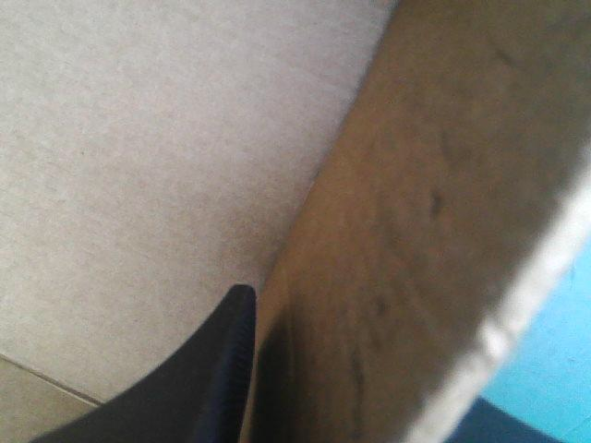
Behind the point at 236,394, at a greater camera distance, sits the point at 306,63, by 5.5 centimeters.
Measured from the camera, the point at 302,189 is 15.8 centimeters away.
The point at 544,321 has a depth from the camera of 16.9 centimeters.
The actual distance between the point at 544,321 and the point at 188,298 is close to 13.2 centimeters.
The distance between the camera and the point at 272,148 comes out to 15.6 centimeters.
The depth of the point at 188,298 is 17.4 centimeters.
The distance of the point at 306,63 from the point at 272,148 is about 3.0 centimeters.
